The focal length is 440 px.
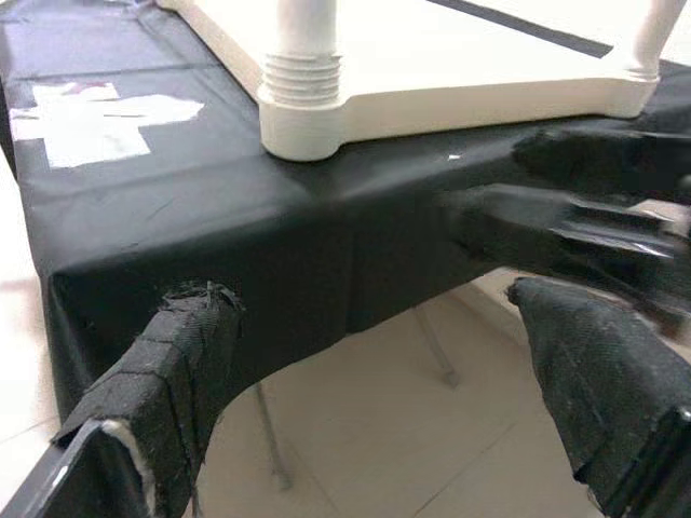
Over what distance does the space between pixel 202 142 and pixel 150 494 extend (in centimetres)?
26.1

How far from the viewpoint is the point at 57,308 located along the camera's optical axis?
0.19m

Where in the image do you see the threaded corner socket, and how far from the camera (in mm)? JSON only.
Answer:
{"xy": [302, 101], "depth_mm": 263}

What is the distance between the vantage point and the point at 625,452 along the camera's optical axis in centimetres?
6.5

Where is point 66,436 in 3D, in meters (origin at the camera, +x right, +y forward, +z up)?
(-0.037, 0.057, -0.024)

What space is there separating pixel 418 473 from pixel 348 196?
2.445 ft

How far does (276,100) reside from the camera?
0.27m

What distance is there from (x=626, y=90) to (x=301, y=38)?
32.8cm

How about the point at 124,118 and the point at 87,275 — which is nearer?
the point at 87,275

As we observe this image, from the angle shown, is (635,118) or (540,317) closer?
(540,317)

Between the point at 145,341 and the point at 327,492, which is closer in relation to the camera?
the point at 145,341

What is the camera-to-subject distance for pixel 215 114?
32.5 centimetres

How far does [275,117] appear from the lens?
10.61 inches

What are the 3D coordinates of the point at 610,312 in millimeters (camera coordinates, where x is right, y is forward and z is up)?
(47, 78, -10)

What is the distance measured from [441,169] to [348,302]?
0.361 ft

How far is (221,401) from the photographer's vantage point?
3.56 inches

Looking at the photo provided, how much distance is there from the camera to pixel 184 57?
1.377 ft

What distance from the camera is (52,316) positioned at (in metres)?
0.20
